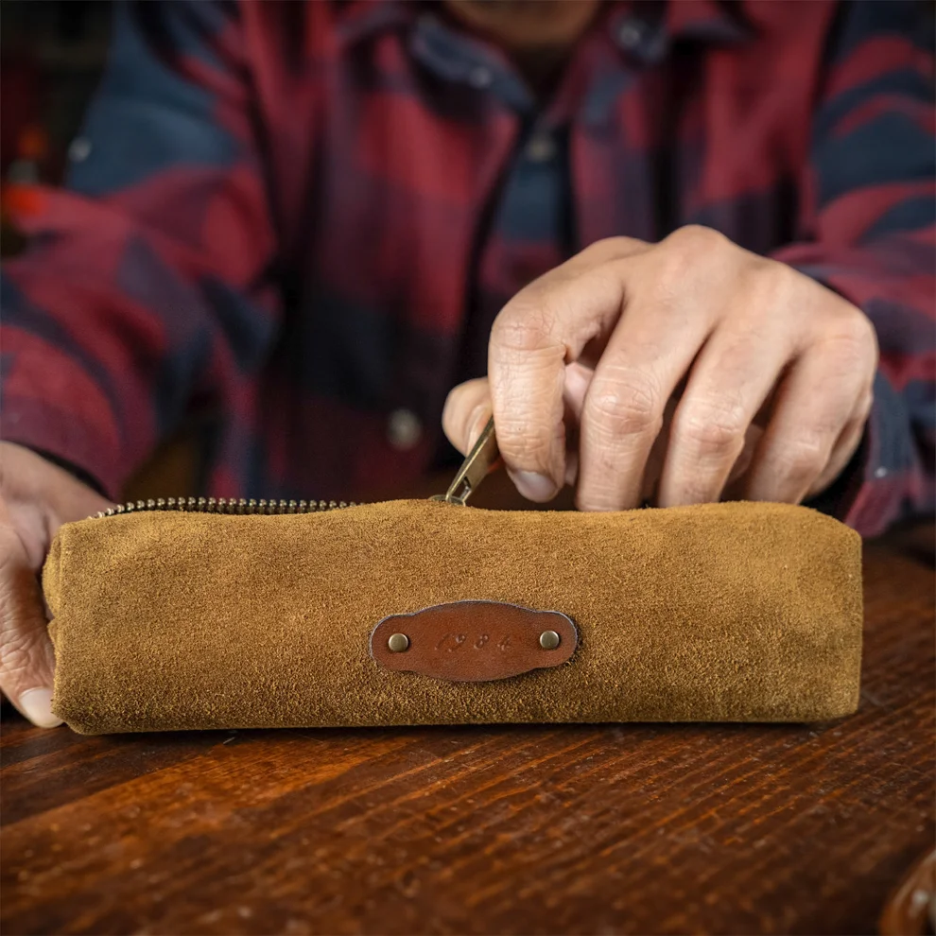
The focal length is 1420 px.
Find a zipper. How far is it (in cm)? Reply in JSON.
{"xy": [452, 495], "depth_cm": 38.4}
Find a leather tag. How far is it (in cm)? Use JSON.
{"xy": [473, 641], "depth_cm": 34.6}
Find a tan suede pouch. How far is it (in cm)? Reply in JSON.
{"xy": [401, 558], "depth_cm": 35.0}
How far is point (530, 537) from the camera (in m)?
0.357
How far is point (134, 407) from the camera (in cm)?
53.7
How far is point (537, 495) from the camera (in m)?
0.411
